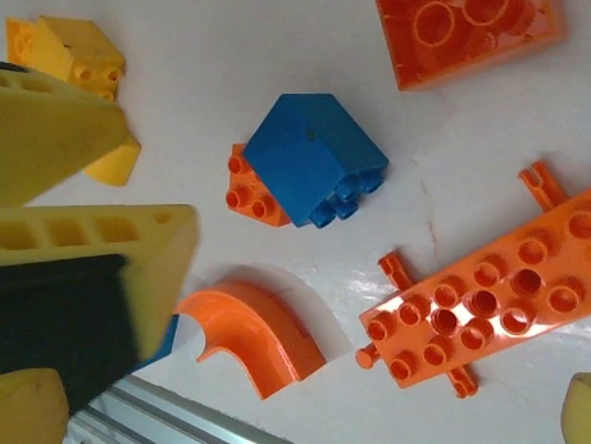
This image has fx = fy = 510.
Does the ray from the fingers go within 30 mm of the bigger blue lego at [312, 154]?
Yep

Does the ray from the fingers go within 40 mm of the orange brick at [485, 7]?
Nope

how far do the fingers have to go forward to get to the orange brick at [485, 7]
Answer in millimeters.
89 mm

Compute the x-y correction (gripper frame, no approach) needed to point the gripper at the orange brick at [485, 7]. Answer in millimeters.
Right 49 mm; up 61 mm

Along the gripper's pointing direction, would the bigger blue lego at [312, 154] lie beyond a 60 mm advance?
Yep

